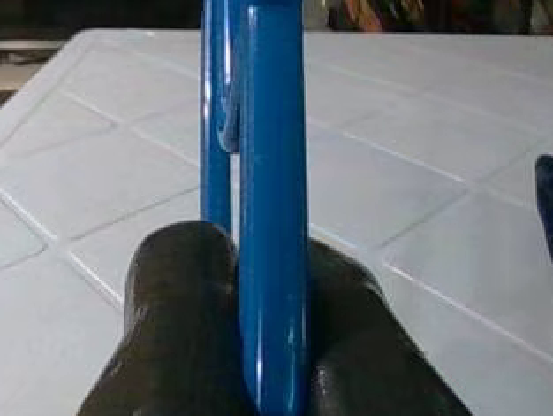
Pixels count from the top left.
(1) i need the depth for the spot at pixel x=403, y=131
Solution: The distance from the camera to the spot at pixel x=403, y=131 is 502 millimetres.
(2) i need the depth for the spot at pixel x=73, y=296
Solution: The distance from the camera to the spot at pixel x=73, y=296 is 301 millimetres.
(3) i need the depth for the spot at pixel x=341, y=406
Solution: The distance from the camera to the spot at pixel x=341, y=406 is 62 millimetres.
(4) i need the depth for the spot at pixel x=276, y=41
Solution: The distance from the camera to the spot at pixel x=276, y=41 is 79 millimetres.
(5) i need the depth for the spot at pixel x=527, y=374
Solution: The distance from the camera to the spot at pixel x=527, y=374 is 275 millimetres.
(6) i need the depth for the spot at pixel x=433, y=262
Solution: The distance from the camera to the spot at pixel x=433, y=262 is 343 millimetres.
